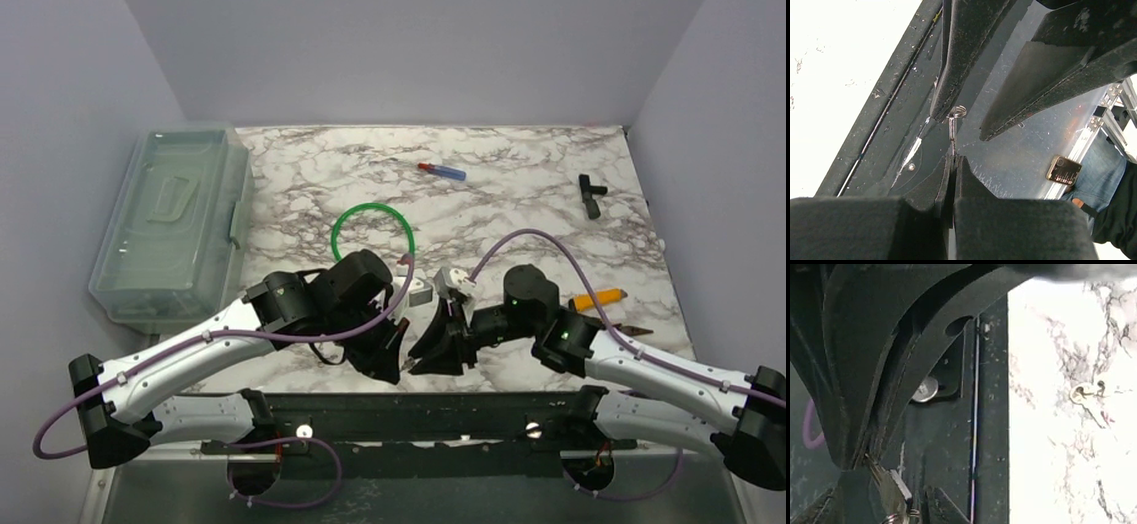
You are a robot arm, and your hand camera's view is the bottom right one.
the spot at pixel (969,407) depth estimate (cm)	41
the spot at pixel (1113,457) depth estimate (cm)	35
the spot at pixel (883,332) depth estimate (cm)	11
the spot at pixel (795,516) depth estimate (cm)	39
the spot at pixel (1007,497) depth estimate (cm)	36
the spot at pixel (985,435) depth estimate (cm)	39
